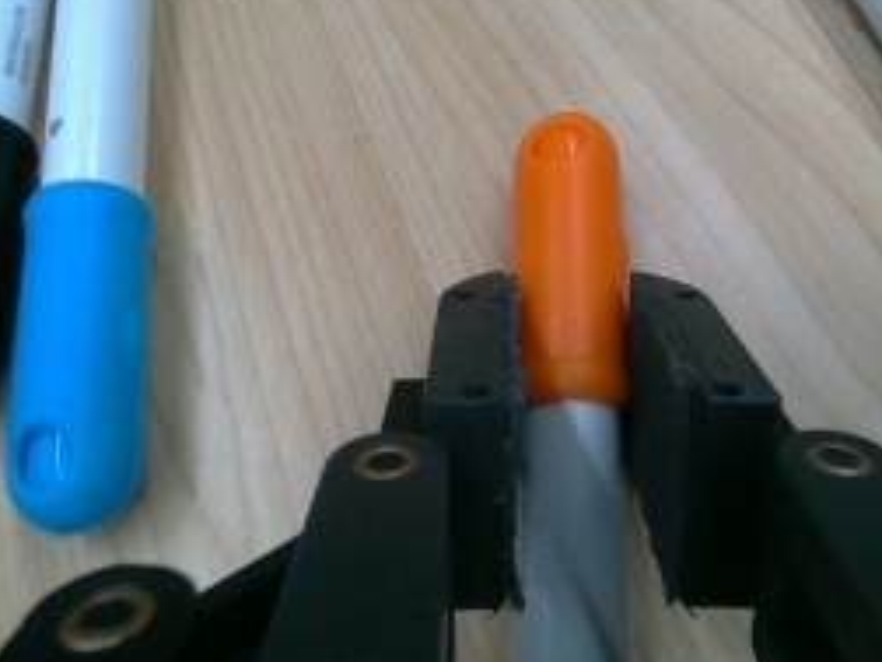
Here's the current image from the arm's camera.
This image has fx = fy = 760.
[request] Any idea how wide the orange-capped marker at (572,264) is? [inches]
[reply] 0.6in
